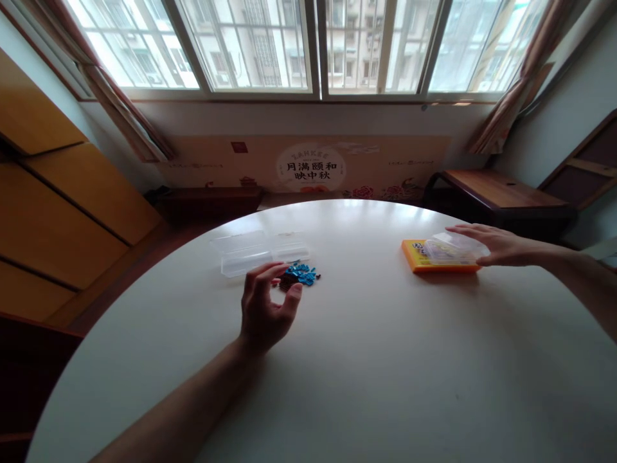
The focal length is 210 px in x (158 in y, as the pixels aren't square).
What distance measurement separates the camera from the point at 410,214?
2.487 metres

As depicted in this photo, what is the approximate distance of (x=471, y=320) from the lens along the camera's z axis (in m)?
0.283

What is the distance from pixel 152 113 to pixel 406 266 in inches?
77.49

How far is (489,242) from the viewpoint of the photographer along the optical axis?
0.949 ft

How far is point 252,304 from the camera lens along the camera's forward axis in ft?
0.856

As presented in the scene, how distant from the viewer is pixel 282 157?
171.8cm

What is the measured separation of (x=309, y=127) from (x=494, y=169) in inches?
60.86

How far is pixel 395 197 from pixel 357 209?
1.477 ft

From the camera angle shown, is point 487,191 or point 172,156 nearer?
point 487,191

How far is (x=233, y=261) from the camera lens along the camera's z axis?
0.436 metres

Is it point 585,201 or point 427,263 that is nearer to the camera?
point 427,263

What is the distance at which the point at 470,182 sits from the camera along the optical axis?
1.312 metres

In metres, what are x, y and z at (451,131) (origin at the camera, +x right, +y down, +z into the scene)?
(1.118, -1.052, 1.464)

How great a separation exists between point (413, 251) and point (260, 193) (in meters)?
1.838

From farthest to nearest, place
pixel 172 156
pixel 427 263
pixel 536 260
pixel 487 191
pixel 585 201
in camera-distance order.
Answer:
pixel 172 156 → pixel 487 191 → pixel 585 201 → pixel 427 263 → pixel 536 260

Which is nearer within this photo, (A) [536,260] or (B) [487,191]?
(A) [536,260]

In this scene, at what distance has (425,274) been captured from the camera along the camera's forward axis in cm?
36.5

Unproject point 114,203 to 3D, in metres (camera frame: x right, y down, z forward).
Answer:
(-1.036, -0.199, 1.296)

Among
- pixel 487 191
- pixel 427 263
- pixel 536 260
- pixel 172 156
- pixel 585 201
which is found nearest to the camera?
pixel 536 260

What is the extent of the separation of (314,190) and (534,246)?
6.083ft

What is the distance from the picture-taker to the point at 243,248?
46.8cm

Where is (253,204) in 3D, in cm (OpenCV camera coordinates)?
(-49.6, -33.4, 202.4)

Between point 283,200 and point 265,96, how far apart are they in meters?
0.982
